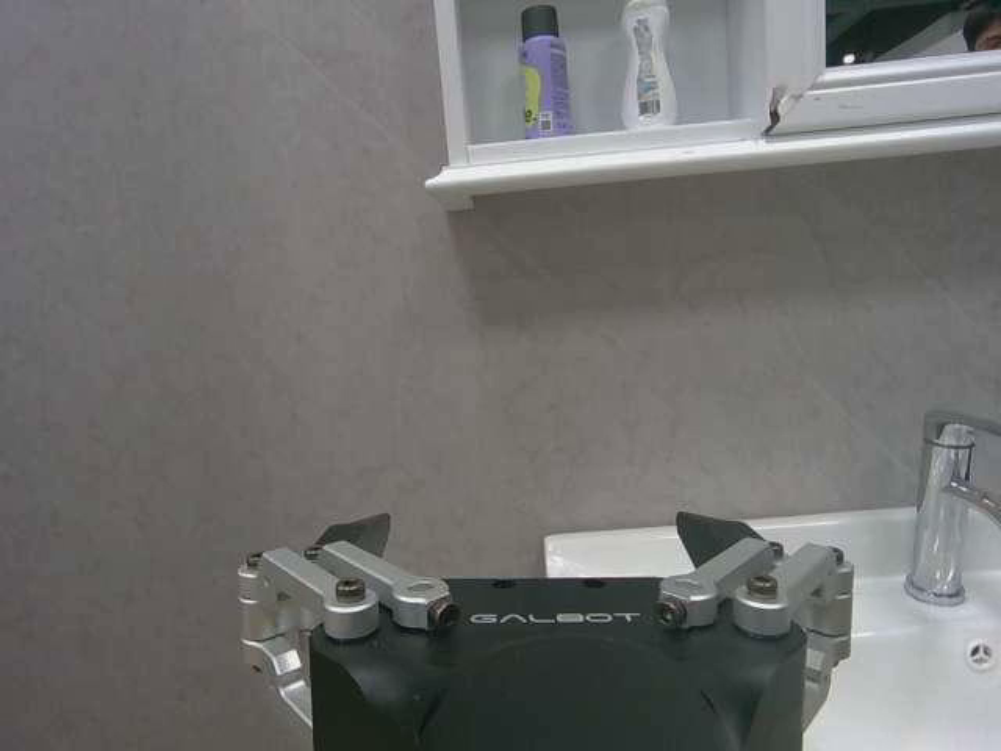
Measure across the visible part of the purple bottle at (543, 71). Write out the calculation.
Real span ≈ 4.0 cm
Edges: (523, 73), (567, 69)
Span in the image = √((567 − 523)² + (73 − 69)²) = 44 px
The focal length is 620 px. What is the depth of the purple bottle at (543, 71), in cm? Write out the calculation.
Depth = focal length × real span ÷ span in the image = 620 × 4.0 ÷ 44 = 56.4 cm
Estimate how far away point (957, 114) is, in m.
0.510
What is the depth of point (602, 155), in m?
0.528
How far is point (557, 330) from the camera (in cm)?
66.2
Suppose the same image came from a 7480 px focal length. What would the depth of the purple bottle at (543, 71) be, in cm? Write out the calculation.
Depth = focal length × real span ÷ span in the image = 7480 × 4.0 ÷ 44 = 680.0 cm
